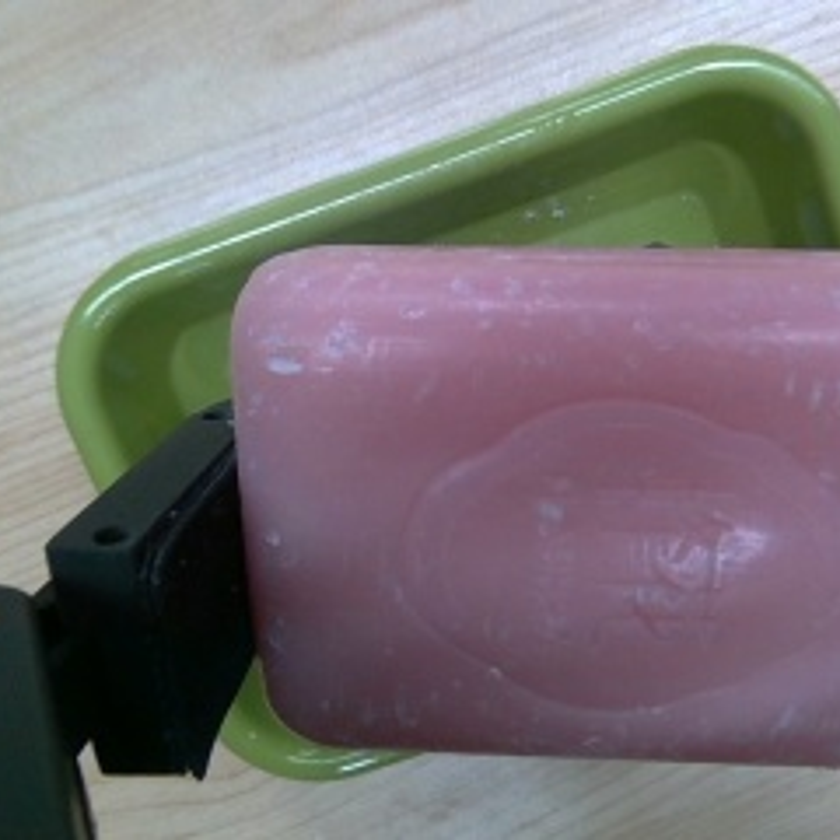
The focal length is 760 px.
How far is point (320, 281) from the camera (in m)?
0.063
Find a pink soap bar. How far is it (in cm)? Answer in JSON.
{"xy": [642, 477], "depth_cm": 6.3}
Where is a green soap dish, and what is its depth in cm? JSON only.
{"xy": [691, 155], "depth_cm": 13.1}
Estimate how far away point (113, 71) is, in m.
0.143
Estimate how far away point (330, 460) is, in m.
0.064
